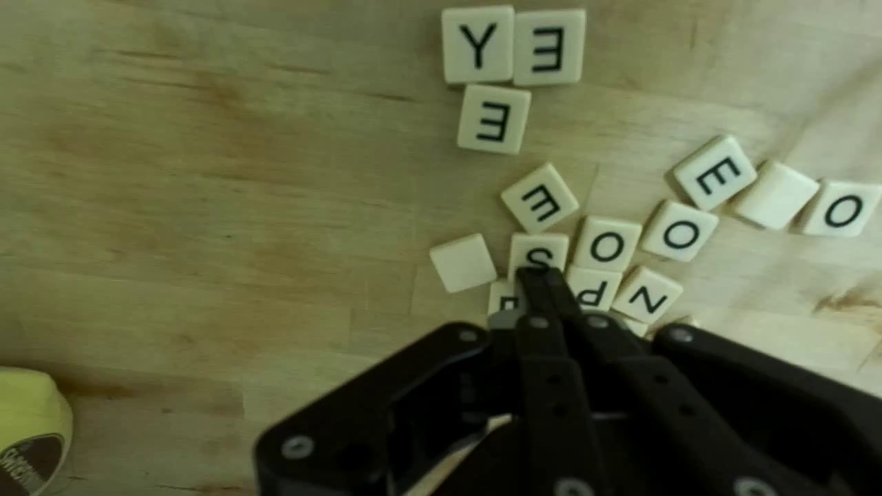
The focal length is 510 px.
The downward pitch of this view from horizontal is 58°.
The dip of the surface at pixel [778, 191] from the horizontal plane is 1°.
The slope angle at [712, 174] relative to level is 1°.
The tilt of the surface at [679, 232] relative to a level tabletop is 0°.
